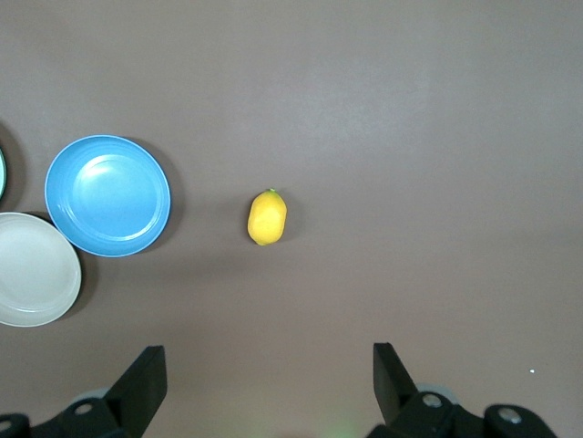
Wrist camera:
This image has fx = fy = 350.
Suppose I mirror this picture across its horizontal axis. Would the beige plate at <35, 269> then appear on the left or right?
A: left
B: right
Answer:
A
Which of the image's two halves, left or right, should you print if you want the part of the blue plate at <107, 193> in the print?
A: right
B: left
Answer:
B
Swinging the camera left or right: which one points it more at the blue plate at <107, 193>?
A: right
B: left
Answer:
B
